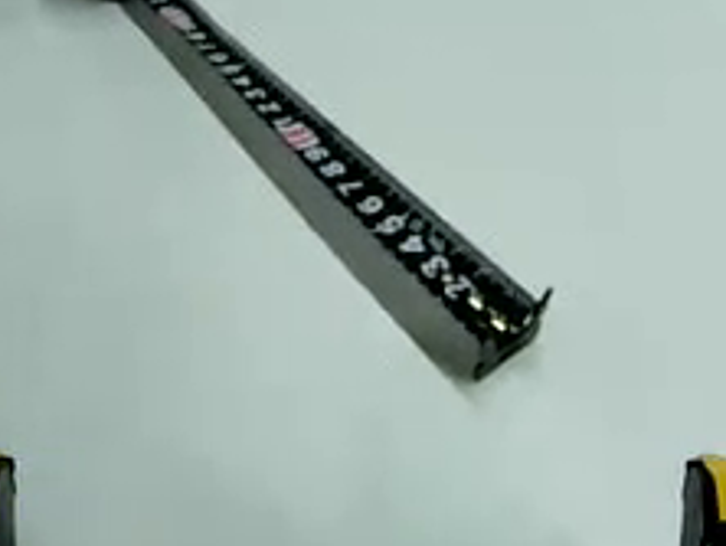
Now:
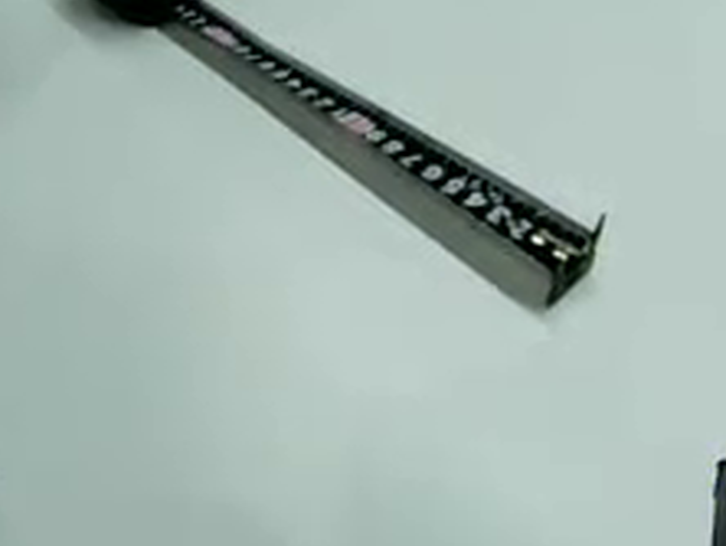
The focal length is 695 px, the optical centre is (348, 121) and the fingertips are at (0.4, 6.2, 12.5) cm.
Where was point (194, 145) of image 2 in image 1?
[126, 142]
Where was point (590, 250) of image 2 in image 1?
[531, 322]
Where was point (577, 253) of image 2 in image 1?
[515, 327]
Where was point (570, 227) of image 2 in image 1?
[513, 292]
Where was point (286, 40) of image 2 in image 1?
[242, 30]
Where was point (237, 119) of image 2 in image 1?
[182, 113]
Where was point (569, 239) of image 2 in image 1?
[510, 308]
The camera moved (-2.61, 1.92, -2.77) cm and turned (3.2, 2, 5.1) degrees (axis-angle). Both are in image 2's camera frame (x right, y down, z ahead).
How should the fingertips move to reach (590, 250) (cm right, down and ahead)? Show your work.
Match in image 1: (531, 322)
Lens distortion: large, but it has little effect on this depth
With the camera's turn undone = (531, 322) rotated by (-3.2, -2, -5.1) degrees = (527, 346)
Shift in y = 346 - 250 = 96 px
Pixels from centre = 346 - 121 = 225 px
Depth = (focal length * move down - pixels from centre * move ahead) / shift = (695 * 1.92 - 225 * (-2.77)) / 96 = (1334.4 - (-623.25)) / 96 = 1957.65 / 96 = 20.4 cm
Right of the camera ~ 7.5 cm
Down from the camera ~ 4.0 cm
Offset = (right, down, depth) - fingertips = (7.5, 4.0, 20.4) - (0.4, 6.2, 12.5) = (7.1, -2.2, 7.9) cm
Would the fingertips close on that exact spot? no
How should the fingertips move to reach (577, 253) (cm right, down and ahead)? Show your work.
Match in image 1: (515, 327)
Lens distortion: small
With the camera's turn undone = (515, 327) rotated by (-3.2, -2, -5.1) degrees = (512, 353)
Shift in y = 353 - 253 = 100 px
Pixels from centre = 353 - 121 = 232 px
Depth = (focal length * move down - pixels from centre * move ahead) / shift = (695 * 1.92 - 232 * (-2.77)) / 100 = (1334.4 - (-642.64)) / 100 = 1977.04 / 100 = 19.8 cm
Right of the camera ~ 6.8 cm
Down from the camera ~ 3.9 cm
Offset = (right, down, depth) - fingertips = (6.8, 3.9, 19.8) - (0.4, 6.2, 12.5) = (6.4, -2.3, 7.3) cm
Would the fingertips close on that exact spot? no
